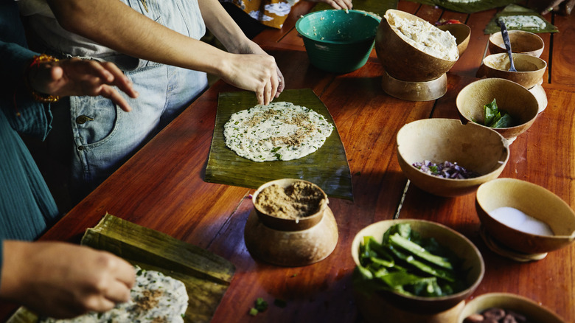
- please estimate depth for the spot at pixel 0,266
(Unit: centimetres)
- It's roughly 58.5 cm from the lens.
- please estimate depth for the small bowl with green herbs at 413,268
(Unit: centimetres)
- It's roughly 71.6 cm from the lens.
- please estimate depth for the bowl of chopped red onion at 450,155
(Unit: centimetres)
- It's roughly 96.0 cm from the lens.
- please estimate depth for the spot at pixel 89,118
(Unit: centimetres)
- It's roughly 110.8 cm from the lens.
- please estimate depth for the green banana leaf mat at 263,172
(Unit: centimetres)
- It's roughly 100.7 cm from the lens.
